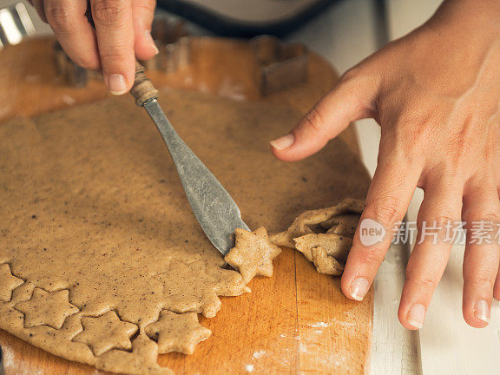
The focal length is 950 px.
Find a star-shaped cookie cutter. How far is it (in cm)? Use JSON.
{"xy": [279, 63], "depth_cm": 64.7}
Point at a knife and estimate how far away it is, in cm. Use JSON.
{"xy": [189, 168], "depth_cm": 52.2}
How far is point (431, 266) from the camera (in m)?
0.491
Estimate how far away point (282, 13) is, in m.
0.735
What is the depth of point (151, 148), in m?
0.601
